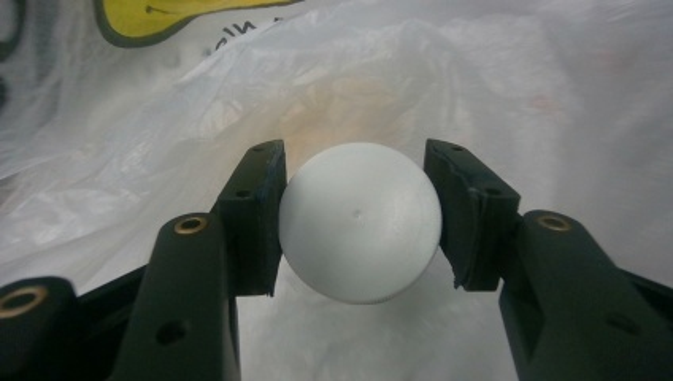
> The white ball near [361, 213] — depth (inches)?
3.7
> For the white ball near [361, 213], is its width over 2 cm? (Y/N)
Y
